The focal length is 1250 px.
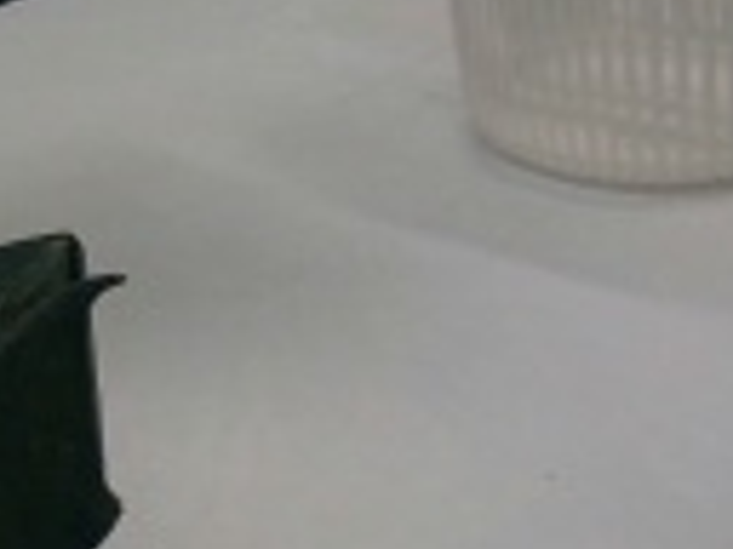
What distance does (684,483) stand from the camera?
24.8 centimetres

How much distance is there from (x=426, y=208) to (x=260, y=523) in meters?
0.14

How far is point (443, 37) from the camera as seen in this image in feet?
1.65

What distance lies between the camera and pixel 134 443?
0.29 m

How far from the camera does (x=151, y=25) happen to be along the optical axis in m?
0.57

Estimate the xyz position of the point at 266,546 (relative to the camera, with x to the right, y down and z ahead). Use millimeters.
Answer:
(-20, 55, 256)

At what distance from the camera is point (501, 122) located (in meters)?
0.38

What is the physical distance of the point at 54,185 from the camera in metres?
0.44

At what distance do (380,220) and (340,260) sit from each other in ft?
0.08

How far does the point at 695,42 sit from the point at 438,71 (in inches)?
6.12

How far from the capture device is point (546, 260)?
33.4 cm

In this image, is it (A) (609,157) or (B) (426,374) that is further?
(A) (609,157)

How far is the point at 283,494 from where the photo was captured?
26.9 cm

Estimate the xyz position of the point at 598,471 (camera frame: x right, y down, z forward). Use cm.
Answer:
(4.9, 4.1, 25.7)

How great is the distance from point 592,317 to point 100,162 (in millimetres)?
210

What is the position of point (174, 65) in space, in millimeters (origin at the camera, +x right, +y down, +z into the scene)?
(-78, -86, 521)

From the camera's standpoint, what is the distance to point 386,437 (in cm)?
28.0

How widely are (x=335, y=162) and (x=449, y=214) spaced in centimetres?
6.1

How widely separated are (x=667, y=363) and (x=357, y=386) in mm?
73
